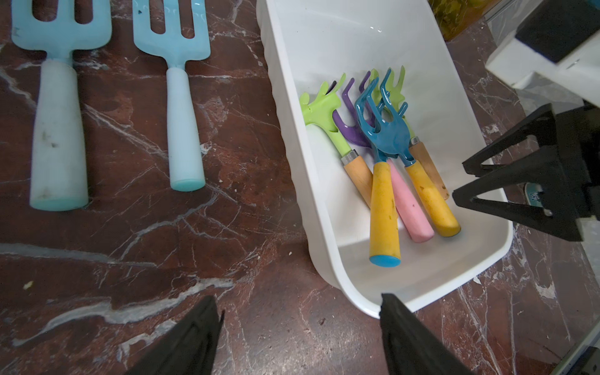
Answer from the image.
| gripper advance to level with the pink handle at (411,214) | 14.2 centimetres. |
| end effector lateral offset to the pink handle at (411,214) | 13.1 centimetres right. |
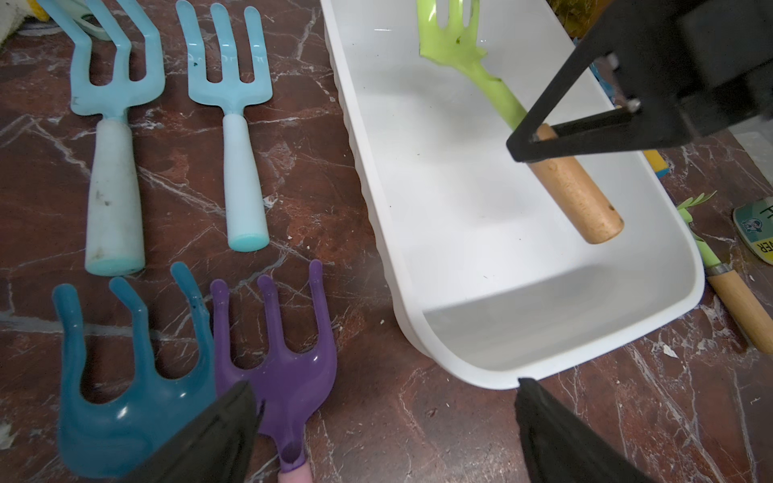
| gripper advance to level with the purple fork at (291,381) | 5.1 centimetres. |
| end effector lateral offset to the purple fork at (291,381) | 5.8 centimetres left. |
